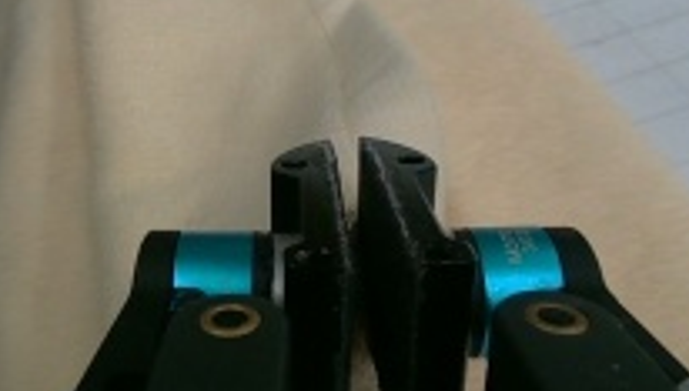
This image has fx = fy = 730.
[request] Distance between the spot at pixel 423,195 and the cloth at 115,61 please
[reply] approx. 13.6 centimetres
[request] I'd like the distance from the camera to the cloth at 115,61.
[reply] approx. 20.2 centimetres
[request] Quick check: how far is the spot at pixel 118,121 from the spot at pixel 570,45?
[reply] approx. 16.1 centimetres
[request] how far is it the spot at pixel 446,335 to the spot at pixel 493,269
[reply] approx. 0.9 centimetres
